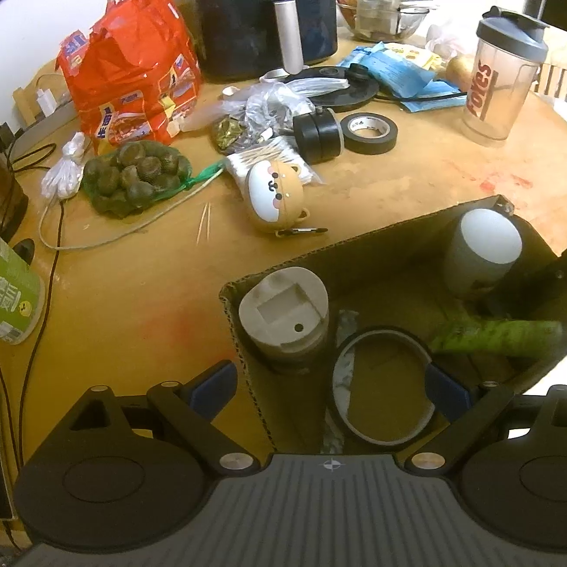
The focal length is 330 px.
width (the tan bear-shaped toy): 5.3 centimeters.
measured depth of the tan bear-shaped toy: 27.0 centimeters.
the brown cardboard box near x=383, y=274 camera range: 25.9 centimeters.
which nearer the white cup vs the black electrical tape roll near x=361, y=121: The white cup.
